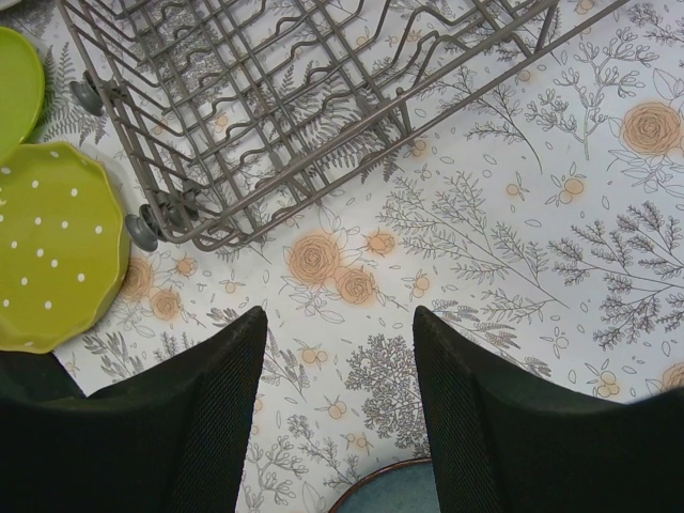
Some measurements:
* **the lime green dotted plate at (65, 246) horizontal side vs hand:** left
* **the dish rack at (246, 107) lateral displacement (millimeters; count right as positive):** -82
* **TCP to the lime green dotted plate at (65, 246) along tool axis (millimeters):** 179
